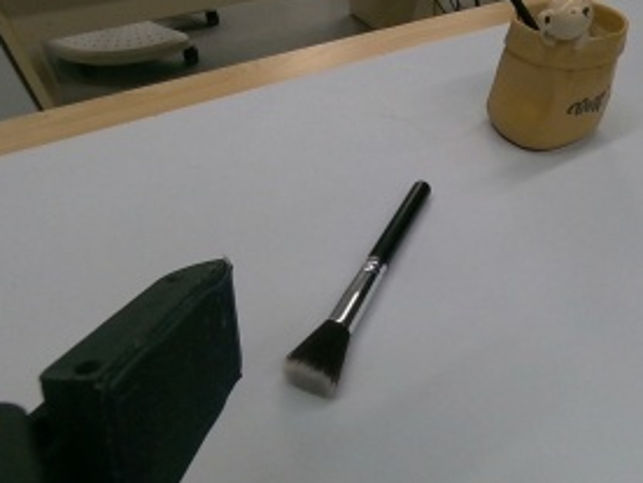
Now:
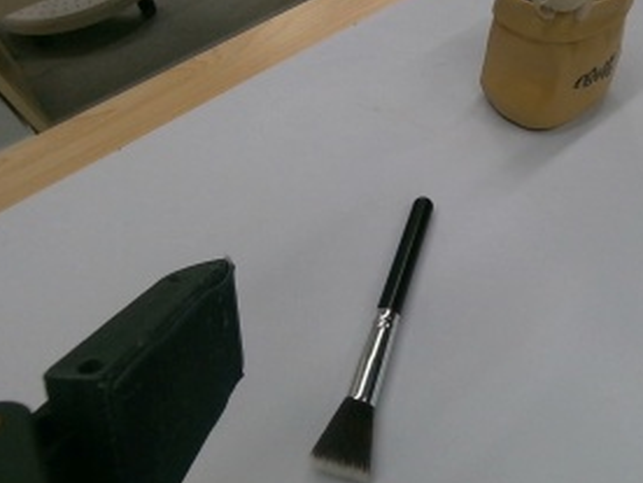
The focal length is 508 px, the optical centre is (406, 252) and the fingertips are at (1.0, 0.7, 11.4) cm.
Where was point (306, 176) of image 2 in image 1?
[318, 156]
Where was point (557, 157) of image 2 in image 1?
[549, 172]
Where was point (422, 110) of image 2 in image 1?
[432, 123]
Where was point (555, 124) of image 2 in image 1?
[548, 147]
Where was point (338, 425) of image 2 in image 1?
[317, 339]
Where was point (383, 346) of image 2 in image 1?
[367, 286]
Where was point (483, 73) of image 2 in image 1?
[490, 97]
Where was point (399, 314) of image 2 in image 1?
[387, 265]
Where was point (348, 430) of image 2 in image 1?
[324, 342]
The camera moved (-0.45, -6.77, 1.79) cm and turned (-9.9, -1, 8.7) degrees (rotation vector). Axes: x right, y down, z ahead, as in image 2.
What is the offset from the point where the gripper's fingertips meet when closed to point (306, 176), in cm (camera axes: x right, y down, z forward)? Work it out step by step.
Match in image 1: (318, 156)
Lens distortion: small
Without the rotation = (318, 156) rotated by (9.9, 1, -8.7) degrees = (302, 77)
Parallax in y = 77 − 176 = -99 px
Pixels from centre = 77 − 252 = -175 px
Depth = (focal length × move down − pixels from centre × move ahead) / parallax = (508 × (-6.77) − (-175) × 1.79) / (-99) = (-3439.16 − (-313.25)) / (-99) = -3125.91 / (-99) = 31.6 cm
Right of the camera = (x − centre x) × depth / focal length = (306 − 406) × 31.6 / 508 = -6.2 cm
Down from the camera = (y − centre y) × depth / focal length = (176 − 252) × 31.6 / 508 = -4.7 cm
From the fingertips = (right, down, depth) − fingertips = (-6.2, -4.7, 31.6) − (1.0, 0.7, 11.4) = (-7.2, -5.4, 20.2) cm
Would closing now pinch that exact spot? no
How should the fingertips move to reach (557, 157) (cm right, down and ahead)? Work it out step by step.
Match in image 1: (549, 172)
Lens distortion: small
Without the rotation = (549, 172) rotated by (9.9, 1, -8.7) degrees = (544, 55)
Parallax in y = 55 − 157 = -102 px
Pixels from centre = 55 − 252 = -197 px
Depth = (focal length × move down − pixels from centre × move ahead) / parallax = (508 × (-6.77) − (-197) × 1.79) / (-102) = (-3439.16 − (-352.63)) / (-102) = -3086.53 / (-102) = 30.3 cm
Right of the camera = (x − centre x) × depth / focal length = (557 − 406) × 30.3 / 508 = 9.0 cm
Down from the camera = (y − centre y) × depth / focal length = (157 − 252) × 30.3 / 508 = -5.7 cm
From the fingertips = (right, down, depth) − fingertips = (9.0, -5.7, 30.3) − (1.0, 0.7, 11.4) = (8.0, -6.4, 18.9) cm
Would closing now pinch that exact spot? no
